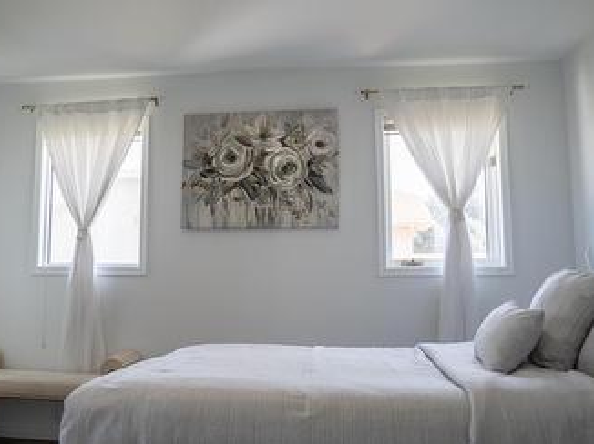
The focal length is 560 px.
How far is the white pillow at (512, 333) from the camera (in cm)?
201.6
